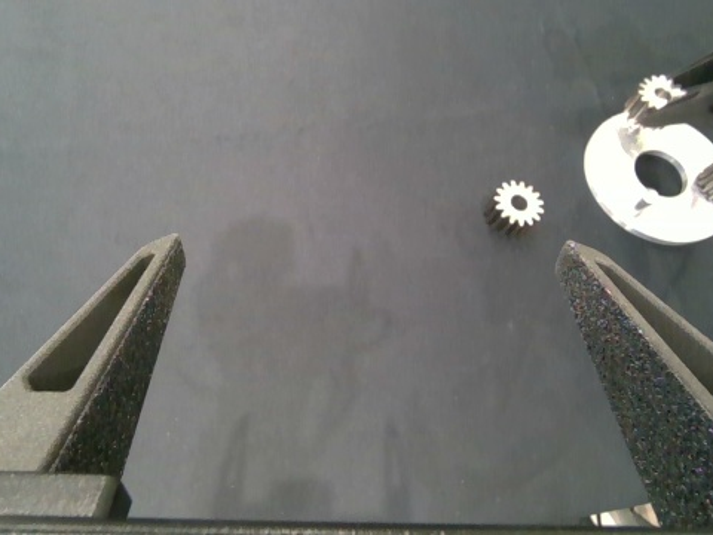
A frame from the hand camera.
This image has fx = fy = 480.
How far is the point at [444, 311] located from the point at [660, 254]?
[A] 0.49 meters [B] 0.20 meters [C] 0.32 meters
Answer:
B
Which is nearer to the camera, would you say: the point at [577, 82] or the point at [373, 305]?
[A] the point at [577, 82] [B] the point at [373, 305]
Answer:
B
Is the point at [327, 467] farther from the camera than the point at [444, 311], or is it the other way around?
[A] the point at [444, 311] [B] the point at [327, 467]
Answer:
A
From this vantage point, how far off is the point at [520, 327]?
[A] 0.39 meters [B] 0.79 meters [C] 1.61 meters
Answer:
A
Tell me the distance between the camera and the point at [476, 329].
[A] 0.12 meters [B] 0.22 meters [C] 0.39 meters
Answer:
C
